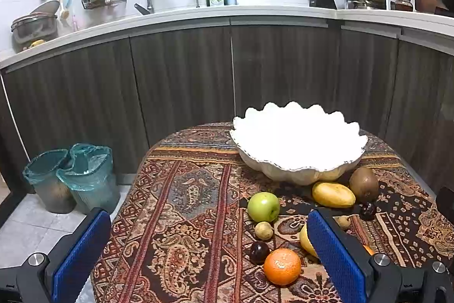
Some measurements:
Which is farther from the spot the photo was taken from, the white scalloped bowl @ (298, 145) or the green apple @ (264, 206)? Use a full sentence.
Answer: Between the white scalloped bowl @ (298, 145) and the green apple @ (264, 206), the more distant from the lens is the white scalloped bowl.
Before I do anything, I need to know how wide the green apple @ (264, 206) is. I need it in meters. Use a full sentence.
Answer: The width of the green apple @ (264, 206) is 0.048 m.
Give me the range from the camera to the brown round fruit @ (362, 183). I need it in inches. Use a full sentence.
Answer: The brown round fruit @ (362, 183) sits 12.8 in from the camera.
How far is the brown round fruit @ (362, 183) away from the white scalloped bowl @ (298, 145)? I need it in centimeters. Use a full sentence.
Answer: In the real scene, the brown round fruit @ (362, 183) and the white scalloped bowl @ (298, 145) are separated by 20.7 cm, point to point.
